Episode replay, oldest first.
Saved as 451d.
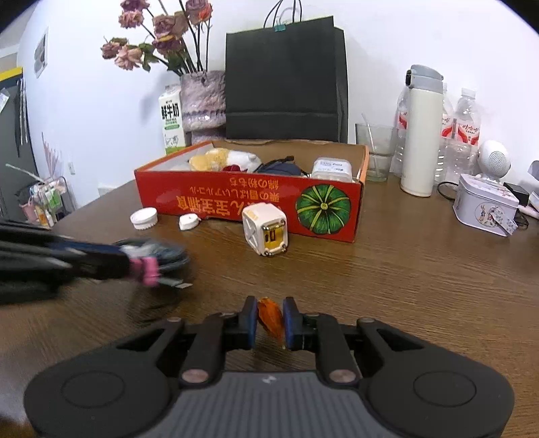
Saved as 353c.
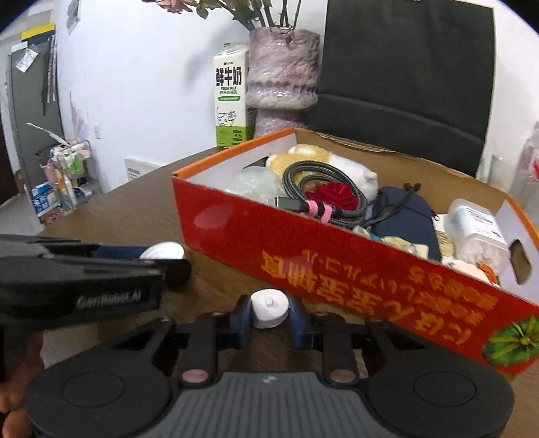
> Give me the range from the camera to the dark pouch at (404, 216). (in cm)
about 21.4 cm
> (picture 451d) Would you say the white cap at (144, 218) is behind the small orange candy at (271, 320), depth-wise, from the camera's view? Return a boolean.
true
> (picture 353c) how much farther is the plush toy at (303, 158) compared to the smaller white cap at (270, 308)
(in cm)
about 13.4 cm
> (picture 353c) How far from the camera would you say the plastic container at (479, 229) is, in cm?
about 18.5 cm
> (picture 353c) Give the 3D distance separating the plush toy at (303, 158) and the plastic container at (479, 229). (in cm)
about 20.5 cm
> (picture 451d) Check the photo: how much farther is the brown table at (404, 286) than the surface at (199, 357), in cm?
about 13.8 cm
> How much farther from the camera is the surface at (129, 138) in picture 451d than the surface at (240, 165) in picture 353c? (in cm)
57.9 cm
